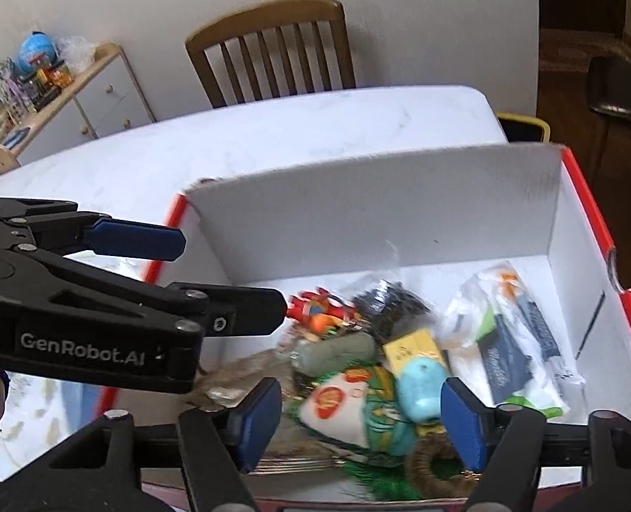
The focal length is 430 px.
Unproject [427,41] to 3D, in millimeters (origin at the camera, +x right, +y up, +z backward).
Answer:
(312, 639, -1142)

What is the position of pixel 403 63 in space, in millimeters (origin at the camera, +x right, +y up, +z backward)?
(253, 586, -1211)

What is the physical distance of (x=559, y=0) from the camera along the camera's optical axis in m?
2.109

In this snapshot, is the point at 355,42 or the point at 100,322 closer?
the point at 100,322

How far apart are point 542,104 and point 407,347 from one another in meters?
2.009

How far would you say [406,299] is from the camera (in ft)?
0.972

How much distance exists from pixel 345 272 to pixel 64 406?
0.294 metres

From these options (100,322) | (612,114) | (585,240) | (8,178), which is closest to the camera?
(100,322)

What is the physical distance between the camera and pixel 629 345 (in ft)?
0.548

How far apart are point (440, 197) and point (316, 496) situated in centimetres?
22.0

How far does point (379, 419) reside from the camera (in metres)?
0.223

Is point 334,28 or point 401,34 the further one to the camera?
point 401,34

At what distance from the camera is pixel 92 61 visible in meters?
1.190

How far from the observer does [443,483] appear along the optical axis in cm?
19.4

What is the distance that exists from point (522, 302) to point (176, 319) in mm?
205

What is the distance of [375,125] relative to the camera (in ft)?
1.691

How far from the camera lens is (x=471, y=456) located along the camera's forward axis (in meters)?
0.087

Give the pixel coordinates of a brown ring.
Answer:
[437, 467]
